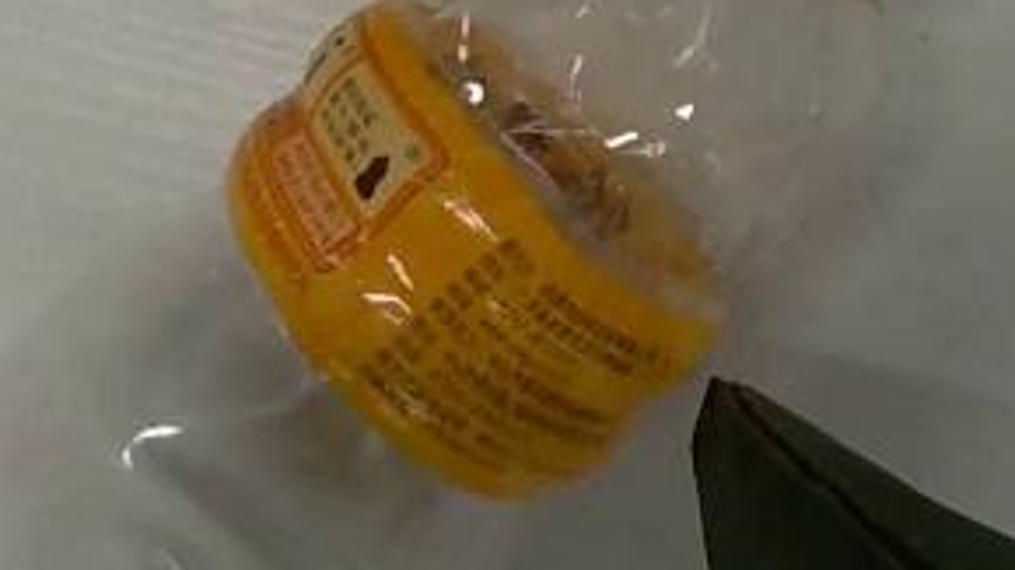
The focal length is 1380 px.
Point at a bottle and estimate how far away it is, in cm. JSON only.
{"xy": [264, 452], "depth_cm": 20.5}
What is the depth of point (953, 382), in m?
0.182
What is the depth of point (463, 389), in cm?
13.5
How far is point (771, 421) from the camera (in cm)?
13.3
